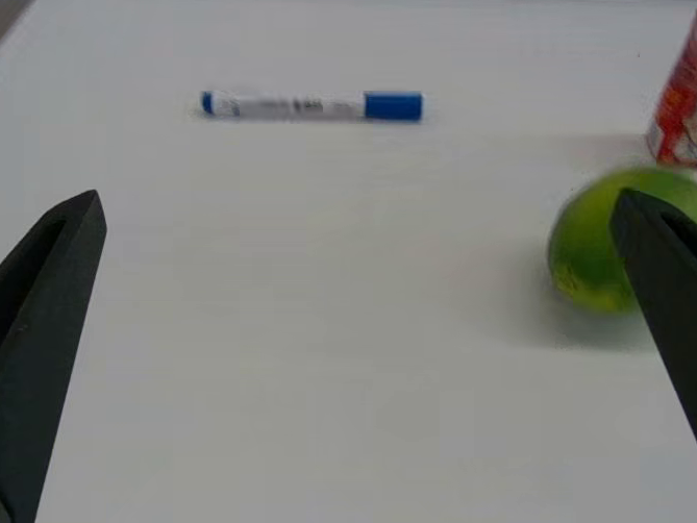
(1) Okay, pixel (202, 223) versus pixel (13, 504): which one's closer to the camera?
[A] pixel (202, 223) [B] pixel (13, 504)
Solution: B
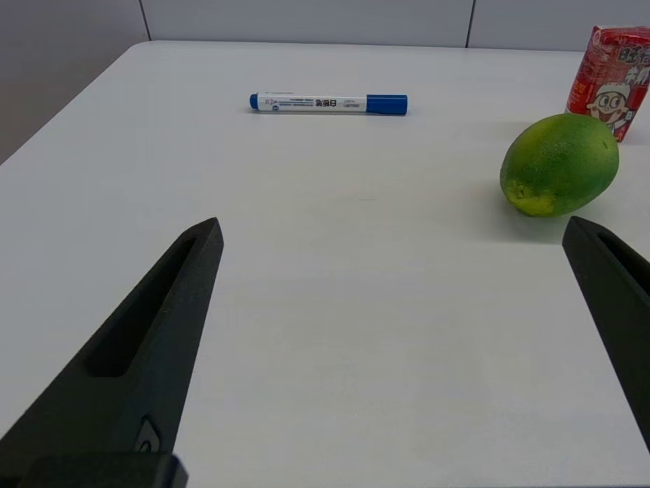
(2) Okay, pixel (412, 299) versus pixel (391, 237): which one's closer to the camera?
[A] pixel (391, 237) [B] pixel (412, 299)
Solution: B
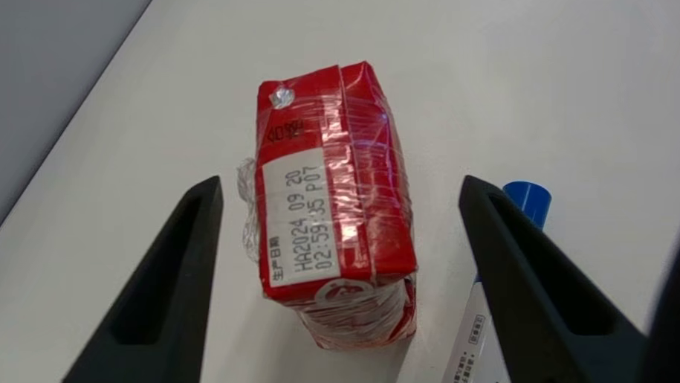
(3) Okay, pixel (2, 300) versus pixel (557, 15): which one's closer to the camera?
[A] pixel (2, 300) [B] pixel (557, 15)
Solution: A
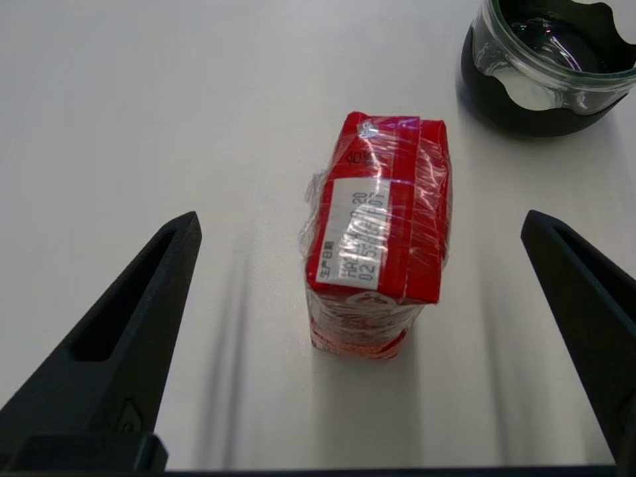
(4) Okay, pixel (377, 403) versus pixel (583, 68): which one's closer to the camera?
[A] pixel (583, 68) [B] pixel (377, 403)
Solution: B
